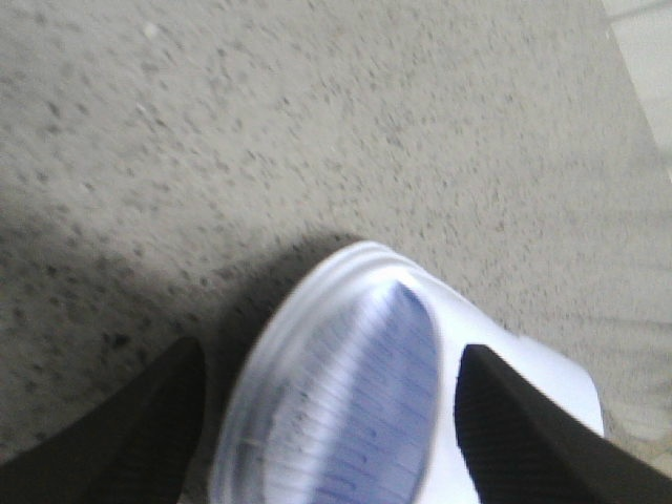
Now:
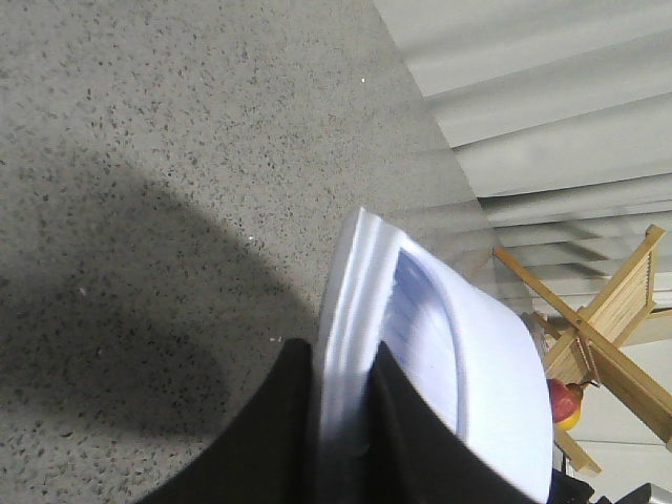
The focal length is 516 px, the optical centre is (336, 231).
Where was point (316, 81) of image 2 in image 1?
[569, 214]
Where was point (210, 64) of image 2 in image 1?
[455, 217]
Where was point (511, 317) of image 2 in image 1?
moved
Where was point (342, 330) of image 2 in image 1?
moved
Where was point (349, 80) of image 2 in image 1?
[605, 206]
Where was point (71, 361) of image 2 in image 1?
out of view
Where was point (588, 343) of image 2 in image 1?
out of view
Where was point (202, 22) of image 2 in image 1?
[454, 166]
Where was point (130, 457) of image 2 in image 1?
out of view
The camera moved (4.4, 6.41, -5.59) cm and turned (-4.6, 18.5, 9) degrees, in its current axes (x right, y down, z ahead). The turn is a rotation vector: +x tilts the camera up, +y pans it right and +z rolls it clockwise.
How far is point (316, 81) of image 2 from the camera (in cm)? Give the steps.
Match in image 1: (569, 214)
Lens distortion: small
Without the rotation = (569, 214) rotated by (4.6, -18.5, -9) degrees = (382, 154)
Shift in y = 154 - 81 = 73 px
Pixels from centre = 154 - 231 = -77 px
Depth = (focal length × move down - pixels from centre × move ahead) / shift = (516 × 6.41 - (-77) × (-5.59)) / 73 = (3307.56 - 430.43) / 73 = 2877.13 / 73 = 39.4 cm
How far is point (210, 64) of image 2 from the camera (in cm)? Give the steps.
Match in image 1: (455, 217)
Lens distortion: small
Without the rotation = (455, 217) rotated by (4.6, -18.5, -9) degrees = (280, 171)
Shift in y = 171 - 64 = 107 px
Pixels from centre = 171 - 231 = -60 px
Depth = (focal length × move down - pixels from centre × move ahead) / shift = (516 × 6.41 - (-60) × (-5.59)) / 107 = (3307.56 - 335.4) / 107 = 2972.16 / 107 = 27.8 cm
